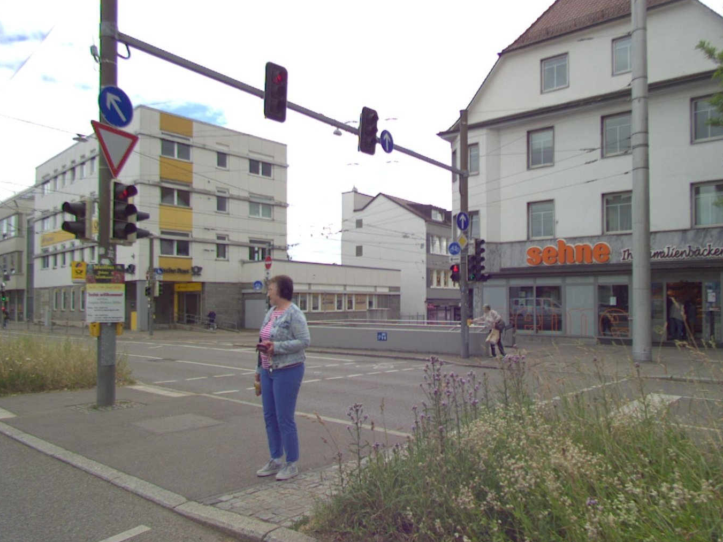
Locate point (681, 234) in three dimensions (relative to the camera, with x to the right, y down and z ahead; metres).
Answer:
(11.41, -1.28, 18.69)

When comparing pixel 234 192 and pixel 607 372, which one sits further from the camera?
pixel 234 192

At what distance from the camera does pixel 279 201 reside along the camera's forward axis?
147ft

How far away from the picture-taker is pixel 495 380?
11.3 m

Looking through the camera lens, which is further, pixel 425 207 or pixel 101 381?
pixel 425 207

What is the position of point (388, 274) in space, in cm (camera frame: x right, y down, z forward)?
(258, 30, 5049)

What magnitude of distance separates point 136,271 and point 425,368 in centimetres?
2825

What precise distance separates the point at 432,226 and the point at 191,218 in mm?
26466

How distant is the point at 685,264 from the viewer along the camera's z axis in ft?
59.9

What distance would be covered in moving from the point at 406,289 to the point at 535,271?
117ft

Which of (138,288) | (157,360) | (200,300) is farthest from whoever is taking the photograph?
(200,300)

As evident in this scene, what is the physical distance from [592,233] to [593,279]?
5.81ft

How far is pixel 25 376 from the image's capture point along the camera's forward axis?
9543mm

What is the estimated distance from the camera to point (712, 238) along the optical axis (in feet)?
59.4

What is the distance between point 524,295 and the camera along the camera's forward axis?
31.2 m

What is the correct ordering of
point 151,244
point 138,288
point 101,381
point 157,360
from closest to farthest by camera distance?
point 101,381
point 157,360
point 151,244
point 138,288

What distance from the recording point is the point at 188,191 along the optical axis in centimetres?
3914

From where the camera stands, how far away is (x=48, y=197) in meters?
51.0

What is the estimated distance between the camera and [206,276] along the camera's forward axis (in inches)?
1572

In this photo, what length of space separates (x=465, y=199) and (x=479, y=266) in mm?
7999

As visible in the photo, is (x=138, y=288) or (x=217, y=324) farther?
(x=138, y=288)

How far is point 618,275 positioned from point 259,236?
2967 cm

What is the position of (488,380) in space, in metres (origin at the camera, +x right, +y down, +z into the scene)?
(2.74, 2.29, 11.31)
